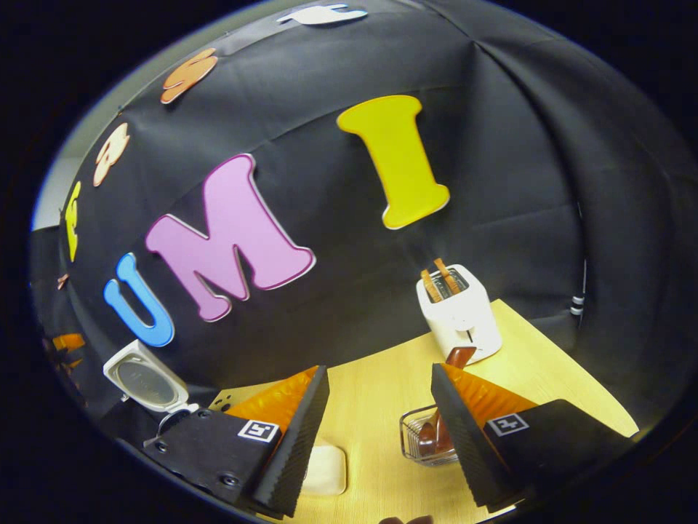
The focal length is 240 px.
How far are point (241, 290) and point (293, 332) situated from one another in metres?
0.185

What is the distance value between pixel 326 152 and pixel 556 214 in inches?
21.24

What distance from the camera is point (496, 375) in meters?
0.323

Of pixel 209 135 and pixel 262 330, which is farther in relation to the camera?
pixel 262 330

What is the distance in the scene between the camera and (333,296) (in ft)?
1.727

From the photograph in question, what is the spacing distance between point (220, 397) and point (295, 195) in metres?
0.909

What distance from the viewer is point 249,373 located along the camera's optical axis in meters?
0.641

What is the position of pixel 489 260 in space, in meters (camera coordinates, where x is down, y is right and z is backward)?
(-0.007, 0.347, -0.503)

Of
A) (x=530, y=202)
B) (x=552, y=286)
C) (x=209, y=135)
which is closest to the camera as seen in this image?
(x=209, y=135)

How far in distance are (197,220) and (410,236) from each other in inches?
18.24

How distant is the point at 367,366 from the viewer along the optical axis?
1.842ft

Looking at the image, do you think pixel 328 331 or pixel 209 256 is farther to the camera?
pixel 328 331

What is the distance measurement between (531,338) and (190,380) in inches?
41.90

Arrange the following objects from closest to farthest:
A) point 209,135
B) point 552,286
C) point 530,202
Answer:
point 209,135 → point 530,202 → point 552,286

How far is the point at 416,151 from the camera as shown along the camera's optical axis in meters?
0.401

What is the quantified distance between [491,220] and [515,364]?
364mm

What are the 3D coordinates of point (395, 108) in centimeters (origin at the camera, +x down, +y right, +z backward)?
(-33.2, 8.0, -34.8)

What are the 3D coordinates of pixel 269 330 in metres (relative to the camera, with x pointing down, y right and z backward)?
(0.197, -0.208, -0.553)

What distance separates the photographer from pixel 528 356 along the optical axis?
0.312 meters

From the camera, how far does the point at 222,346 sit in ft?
1.849

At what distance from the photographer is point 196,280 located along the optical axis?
0.460 meters

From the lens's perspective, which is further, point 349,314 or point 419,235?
point 349,314

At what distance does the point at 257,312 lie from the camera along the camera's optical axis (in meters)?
0.519
